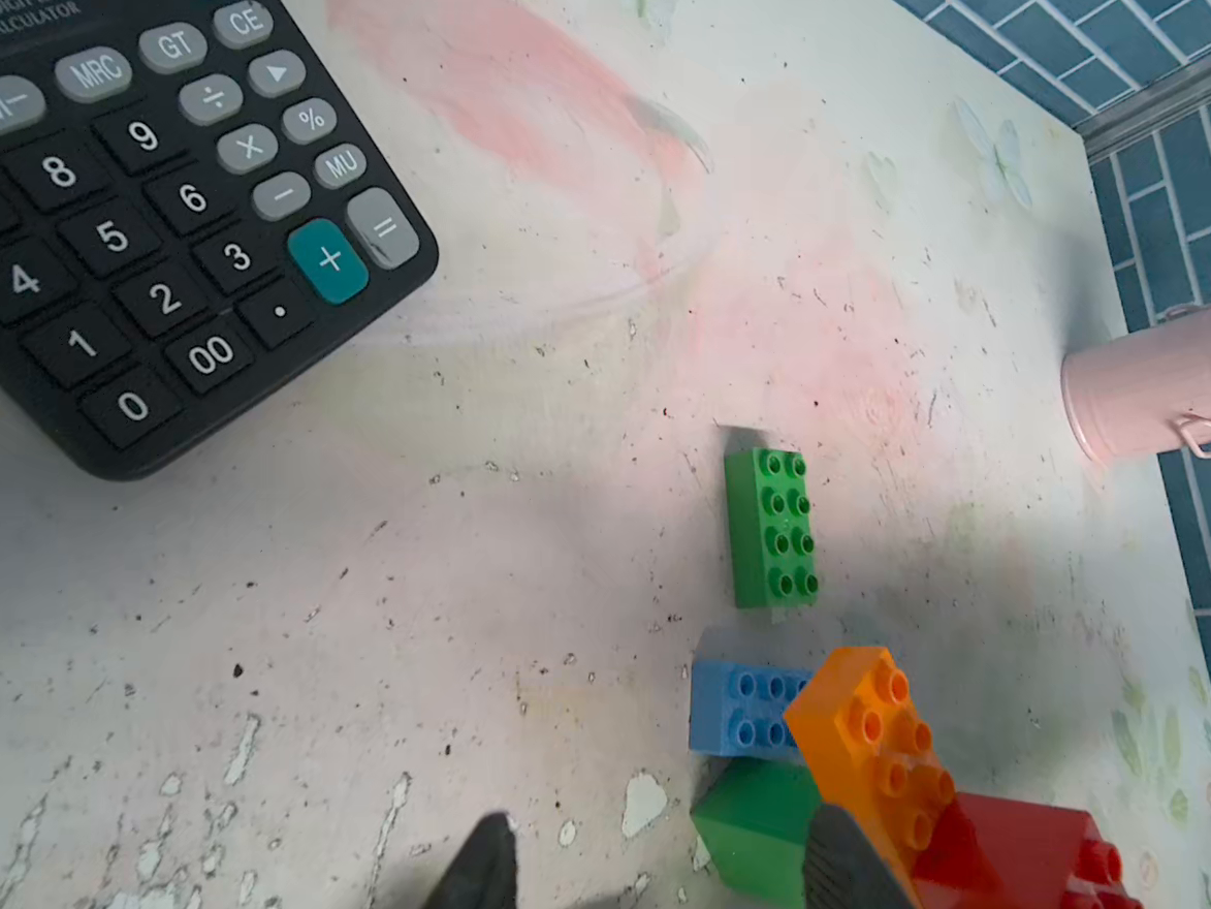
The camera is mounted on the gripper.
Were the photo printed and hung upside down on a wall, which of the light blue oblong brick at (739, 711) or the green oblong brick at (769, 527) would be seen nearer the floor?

the green oblong brick

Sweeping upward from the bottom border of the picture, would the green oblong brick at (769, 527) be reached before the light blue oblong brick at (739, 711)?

no

